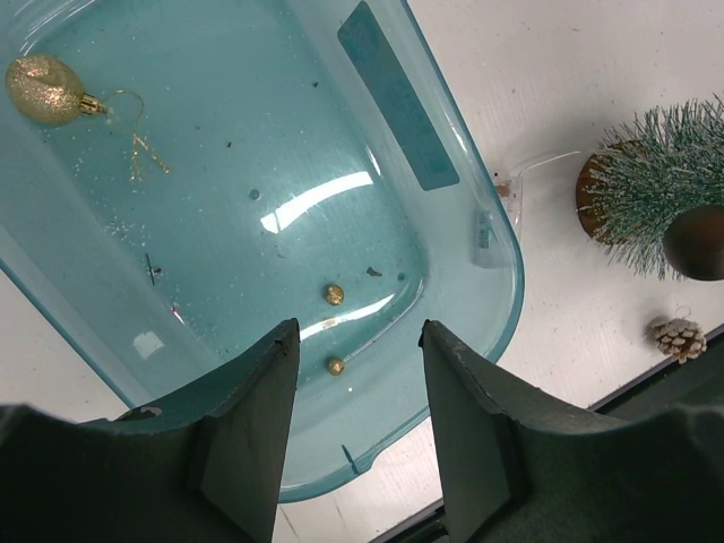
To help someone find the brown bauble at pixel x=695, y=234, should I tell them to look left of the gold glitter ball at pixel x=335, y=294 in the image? No
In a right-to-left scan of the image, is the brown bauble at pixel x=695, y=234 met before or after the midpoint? Before
